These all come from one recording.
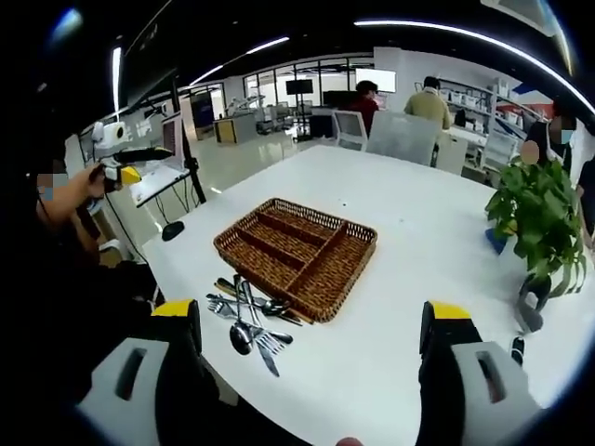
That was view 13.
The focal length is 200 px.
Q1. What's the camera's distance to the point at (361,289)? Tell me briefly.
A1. Roughly 15.3 inches.

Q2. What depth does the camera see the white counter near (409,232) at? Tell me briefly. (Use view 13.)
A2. Close to 20.5 inches.

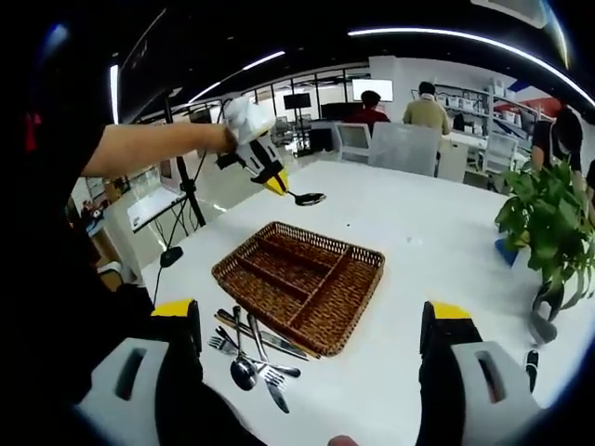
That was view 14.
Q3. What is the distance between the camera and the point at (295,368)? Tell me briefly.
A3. 10.6 inches, roughly.

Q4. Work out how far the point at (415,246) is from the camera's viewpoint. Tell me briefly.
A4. 19.6 inches from the camera.

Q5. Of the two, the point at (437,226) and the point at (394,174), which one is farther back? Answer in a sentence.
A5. My answer is the point at (394,174).

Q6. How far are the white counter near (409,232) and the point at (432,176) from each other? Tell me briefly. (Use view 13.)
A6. Somewhere around 20.2 inches.

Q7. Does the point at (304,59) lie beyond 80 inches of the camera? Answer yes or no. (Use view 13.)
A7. Yes.

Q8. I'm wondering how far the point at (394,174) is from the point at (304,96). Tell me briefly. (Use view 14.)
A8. About 155.6 inches, straight-line.

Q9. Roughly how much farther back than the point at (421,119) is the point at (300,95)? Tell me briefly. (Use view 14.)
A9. 85.9 inches, approximately.

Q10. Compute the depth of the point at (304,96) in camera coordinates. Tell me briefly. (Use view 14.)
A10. Around 155.7 inches.

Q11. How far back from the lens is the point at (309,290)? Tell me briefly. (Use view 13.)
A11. Looks like 15.6 inches.

